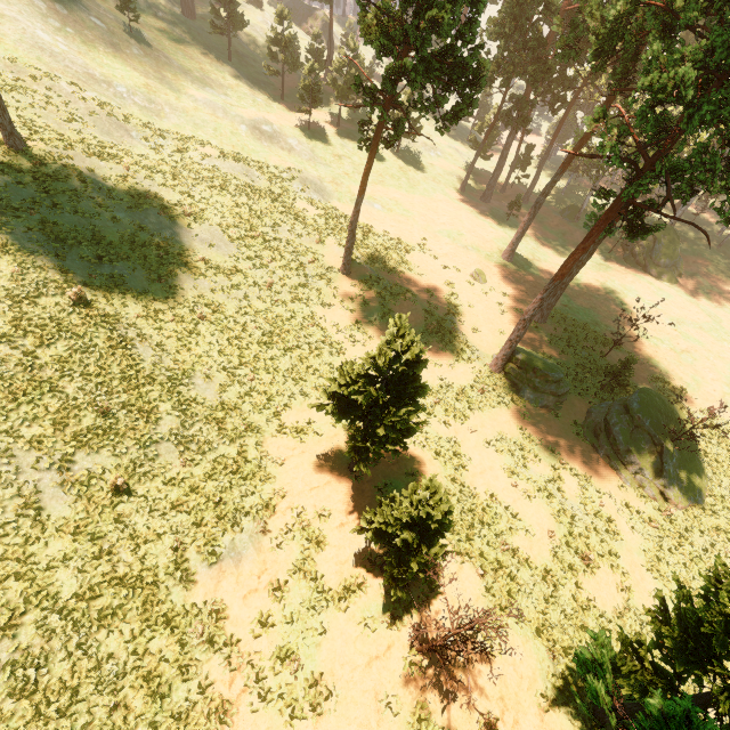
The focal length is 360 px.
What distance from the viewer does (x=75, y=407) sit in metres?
14.7

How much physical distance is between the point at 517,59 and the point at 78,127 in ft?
132

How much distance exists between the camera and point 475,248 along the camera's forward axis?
127ft

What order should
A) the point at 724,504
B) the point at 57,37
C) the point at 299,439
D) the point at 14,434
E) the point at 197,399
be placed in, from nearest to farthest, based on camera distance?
the point at 14,434 → the point at 197,399 → the point at 299,439 → the point at 724,504 → the point at 57,37

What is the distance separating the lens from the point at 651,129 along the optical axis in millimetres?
14305

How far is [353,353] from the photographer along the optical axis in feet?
79.6

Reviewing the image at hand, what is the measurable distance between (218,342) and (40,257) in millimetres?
8963

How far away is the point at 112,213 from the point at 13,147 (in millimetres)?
5797

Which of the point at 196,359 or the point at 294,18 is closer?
the point at 196,359

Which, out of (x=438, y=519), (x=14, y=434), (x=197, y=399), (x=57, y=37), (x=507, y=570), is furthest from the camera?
(x=57, y=37)

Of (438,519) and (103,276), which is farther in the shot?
(103,276)

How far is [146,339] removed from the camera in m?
18.3

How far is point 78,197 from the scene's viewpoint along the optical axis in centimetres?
2100

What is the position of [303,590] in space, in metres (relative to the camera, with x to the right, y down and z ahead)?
(-2.28, 8.40, 13.61)

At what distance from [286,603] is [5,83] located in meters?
34.8

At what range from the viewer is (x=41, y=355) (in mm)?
15547

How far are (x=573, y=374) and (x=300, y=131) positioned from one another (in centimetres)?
3803

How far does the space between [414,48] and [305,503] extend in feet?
78.0

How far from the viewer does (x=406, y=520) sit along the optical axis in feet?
38.7

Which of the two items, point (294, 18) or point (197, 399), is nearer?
point (197, 399)

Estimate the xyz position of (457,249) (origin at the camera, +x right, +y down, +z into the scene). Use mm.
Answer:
(9654, -12023, 37906)

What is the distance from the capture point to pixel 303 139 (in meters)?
40.2

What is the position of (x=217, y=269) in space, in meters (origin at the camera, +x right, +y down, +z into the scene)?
(-9.54, -6.15, 23.56)
